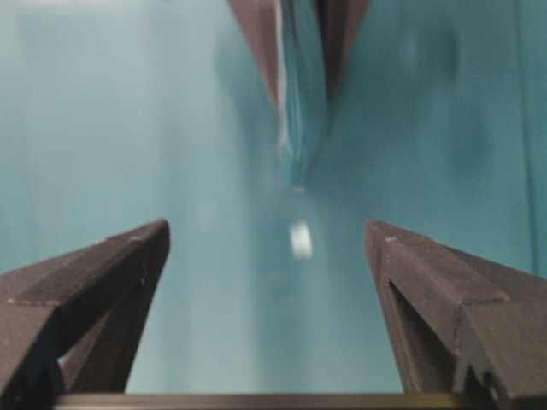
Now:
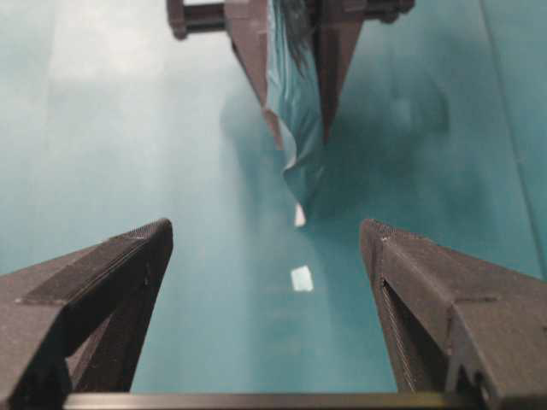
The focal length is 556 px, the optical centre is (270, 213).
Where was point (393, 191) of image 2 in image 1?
[395, 148]
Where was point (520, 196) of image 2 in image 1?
[523, 155]
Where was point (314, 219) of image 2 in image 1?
[315, 178]
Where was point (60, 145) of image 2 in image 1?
[41, 90]
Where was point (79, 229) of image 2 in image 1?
[74, 185]
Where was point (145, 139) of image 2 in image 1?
[133, 84]
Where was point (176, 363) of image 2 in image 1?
[183, 318]
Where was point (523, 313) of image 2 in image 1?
on the gripper
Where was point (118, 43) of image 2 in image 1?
out of view
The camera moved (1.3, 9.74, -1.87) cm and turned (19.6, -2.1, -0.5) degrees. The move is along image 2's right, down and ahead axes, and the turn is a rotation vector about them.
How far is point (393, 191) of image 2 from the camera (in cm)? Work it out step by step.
Same point in image 1: (395, 148)
Lens distortion: small
Without the rotation = (395, 148) rotated by (-19.6, 2.1, 0.5) degrees = (419, 342)
Shift in y = 342 - 191 = 151 px
Pixels from centre = 342 - 213 = 129 px
Depth = (focal length * move down - pixels from centre * move ahead) / shift = (556 * 9.74 - 129 * (-1.87)) / 151 = (5415.44 - (-241.23)) / 151 = 5656.67 / 151 = 37.5 cm
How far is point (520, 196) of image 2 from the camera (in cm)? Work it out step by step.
Same point in image 1: (523, 155)
Lens distortion: small
Without the rotation = (523, 155) rotated by (-19.6, 2.1, 0.5) degrees = (554, 351)
Shift in y = 351 - 196 = 155 px
Pixels from centre = 351 - 213 = 138 px
Depth = (focal length * move down - pixels from centre * move ahead) / shift = (556 * 9.74 - 138 * (-1.87)) / 155 = (5415.44 - (-258.06)) / 155 = 5673.5 / 155 = 36.6 cm
